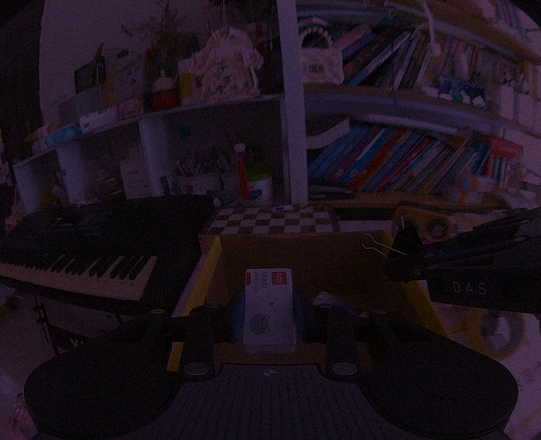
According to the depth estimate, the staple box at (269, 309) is 14.0 centimeters from the camera.
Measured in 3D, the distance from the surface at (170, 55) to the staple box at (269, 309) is 73.7 centimeters.
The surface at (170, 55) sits 54.3 centimeters from the camera.
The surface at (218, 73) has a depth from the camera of 46.1 centimeters.
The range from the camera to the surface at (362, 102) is 65.6 centimeters.
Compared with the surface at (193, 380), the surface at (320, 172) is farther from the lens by 60.1 centimeters.
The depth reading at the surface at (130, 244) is 50.3 centimeters.
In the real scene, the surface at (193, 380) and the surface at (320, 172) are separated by 65.1 centimeters, point to point.
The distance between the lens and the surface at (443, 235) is 43.7 centimeters.
